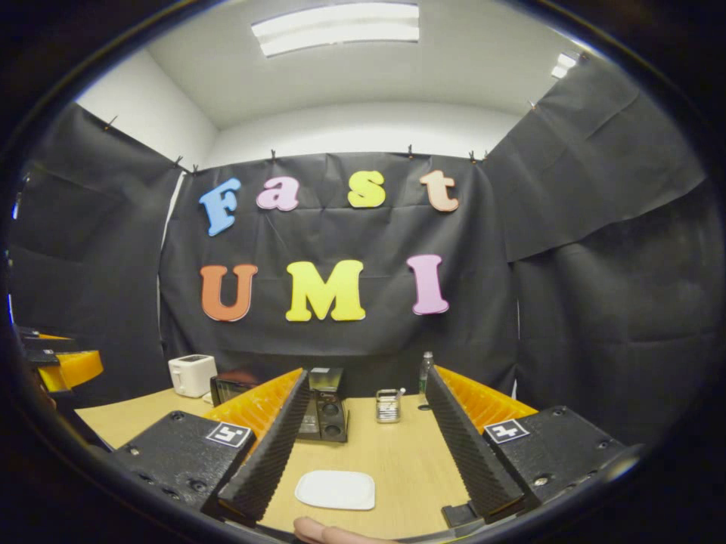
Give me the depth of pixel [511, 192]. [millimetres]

1019 mm

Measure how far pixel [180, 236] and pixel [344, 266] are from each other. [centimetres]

96.7 cm

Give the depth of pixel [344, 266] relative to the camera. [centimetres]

111.2 cm

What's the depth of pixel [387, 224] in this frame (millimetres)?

1173 mm

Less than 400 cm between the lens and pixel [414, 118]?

yes

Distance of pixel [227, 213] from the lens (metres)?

1.138 m

